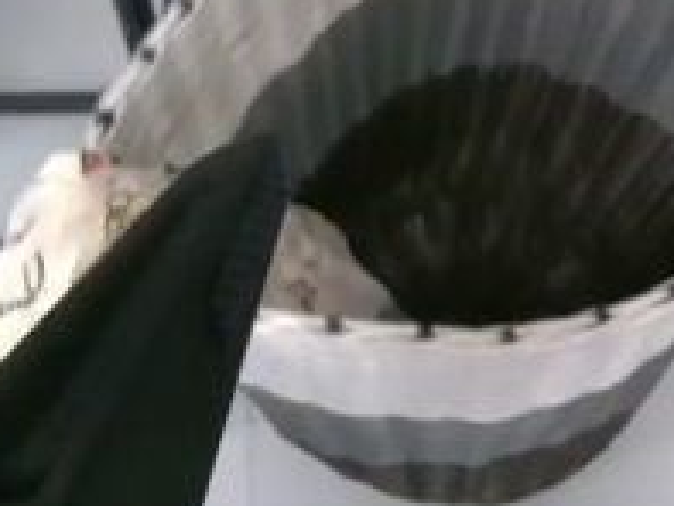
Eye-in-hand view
Operator: Compute the norm of the vector from the point at (x=538, y=271) to the point at (x=32, y=8). (in inches)
Robot: Approx. 21.2 inches
Operator: Camera-to-point at (x=436, y=25) range in inches?
Robot: Approx. 33.6 inches
Operator: How distant is the point at (x=446, y=261) from the point at (x=436, y=25) in inches?
Robot: Approx. 9.4 inches
Operator: What depth does the camera see the point at (x=538, y=271) at in inches?
Robot: Approx. 39.5 inches
Operator: Give me the direct distance from the point at (x=477, y=107) to the point at (x=593, y=234). (in inches)
Robot: Approx. 6.3 inches
Operator: i need the depth for the point at (x=627, y=350)
(in inches)
Robot: Approx. 22.5 inches
Operator: Please tell me the depth of the point at (x=593, y=234) as seen from the camera. (in inches)
Robot: Approx. 38.9 inches
